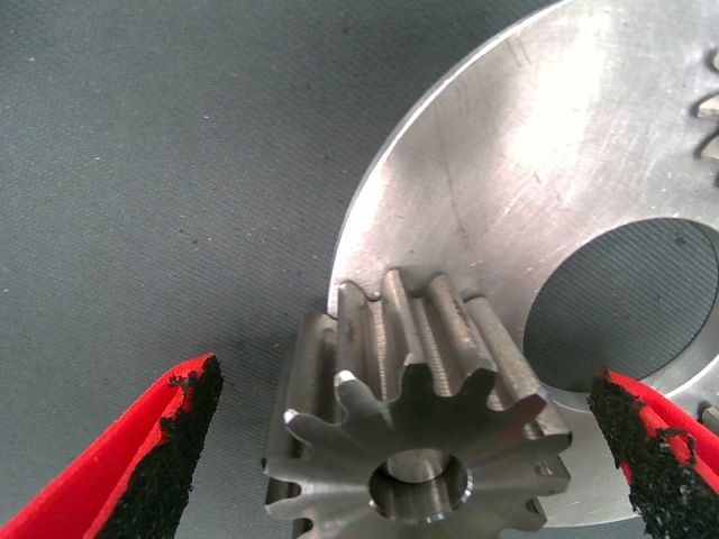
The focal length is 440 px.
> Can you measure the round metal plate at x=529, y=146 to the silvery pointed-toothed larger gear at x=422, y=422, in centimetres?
5 centimetres
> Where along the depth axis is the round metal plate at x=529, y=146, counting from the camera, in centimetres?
8 centimetres
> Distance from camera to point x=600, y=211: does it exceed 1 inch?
yes
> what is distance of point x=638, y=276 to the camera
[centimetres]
10 centimetres
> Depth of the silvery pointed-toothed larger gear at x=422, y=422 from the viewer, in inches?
3 inches
